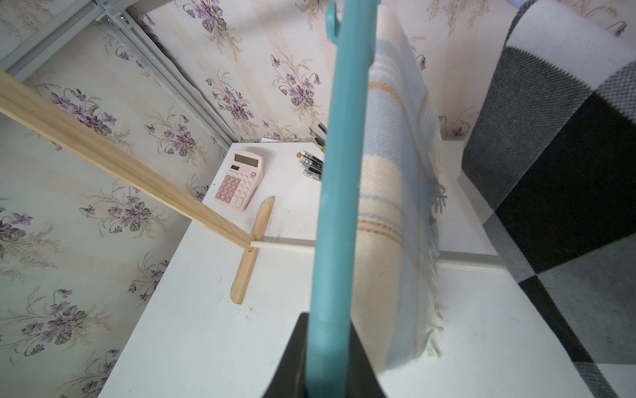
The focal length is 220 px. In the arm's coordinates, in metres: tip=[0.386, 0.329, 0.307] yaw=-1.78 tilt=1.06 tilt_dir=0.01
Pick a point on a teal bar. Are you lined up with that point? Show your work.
Teal bar: at (345, 116)
Where the gripper would land if lowered straight down: (321, 325)
Error right in the picture ≈ 0.027 m
Error up in the picture ≈ 0.053 m
Picture right, in the arm's axes = (cos(yaw), sin(yaw)) = (cos(-1.78), sin(-1.78)) = (-0.208, -0.978)
Picture up, in the arm's axes = (-sin(yaw), cos(yaw)) = (0.978, -0.208)
Move = error right × picture right + error up × picture up = 0.027 × (-0.208, -0.978) + 0.053 × (0.978, -0.208) = (0.046, -0.037) m
Goal = tip + move = (0.386, 0.329) + (0.046, -0.037) = (0.432, 0.292) m
Length of the move = √(0.046² + (-0.037)²) = 0.059 m
Lined up (within 0.02 m)? 0.059 ≥ 0.02, so no
